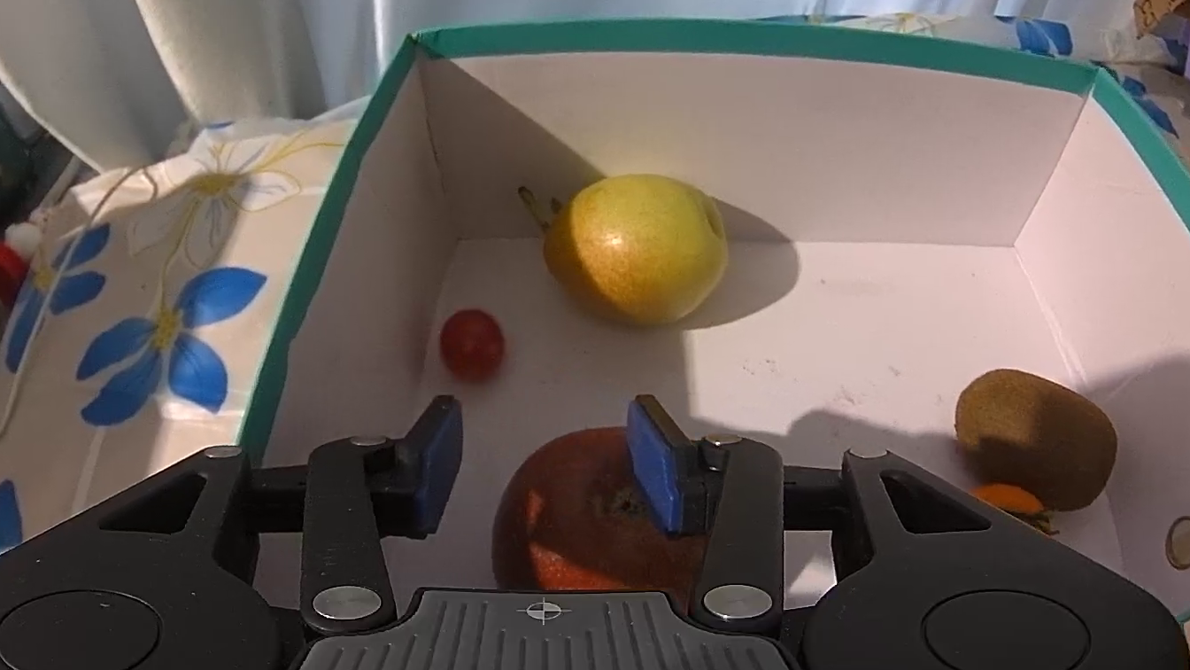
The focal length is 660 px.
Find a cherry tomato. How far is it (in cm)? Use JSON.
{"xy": [473, 343], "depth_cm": 24.1}
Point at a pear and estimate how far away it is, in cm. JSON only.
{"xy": [635, 246], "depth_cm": 22.5}
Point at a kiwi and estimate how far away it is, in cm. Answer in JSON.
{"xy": [1028, 431], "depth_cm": 17.8}
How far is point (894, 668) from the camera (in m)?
0.044
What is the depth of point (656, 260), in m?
0.225
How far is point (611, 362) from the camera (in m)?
0.250
